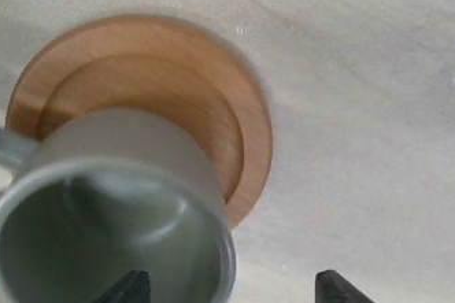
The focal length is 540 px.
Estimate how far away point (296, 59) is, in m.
0.178
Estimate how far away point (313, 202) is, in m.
0.209
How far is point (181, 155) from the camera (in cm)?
14.7
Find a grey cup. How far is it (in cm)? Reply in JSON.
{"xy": [115, 195], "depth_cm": 18.7}
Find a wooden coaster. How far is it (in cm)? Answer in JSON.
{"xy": [159, 65], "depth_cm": 16.8}
